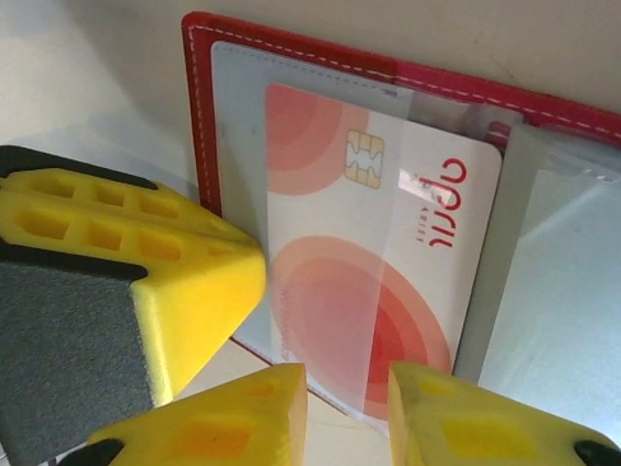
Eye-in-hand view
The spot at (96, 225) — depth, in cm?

approx. 11 centimetres

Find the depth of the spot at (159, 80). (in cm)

approx. 14 centimetres

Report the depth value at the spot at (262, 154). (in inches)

approx. 5 inches

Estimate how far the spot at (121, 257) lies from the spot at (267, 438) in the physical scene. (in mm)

approx. 57 millimetres

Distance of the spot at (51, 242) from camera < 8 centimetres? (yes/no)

no

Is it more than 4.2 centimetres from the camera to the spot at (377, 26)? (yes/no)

yes

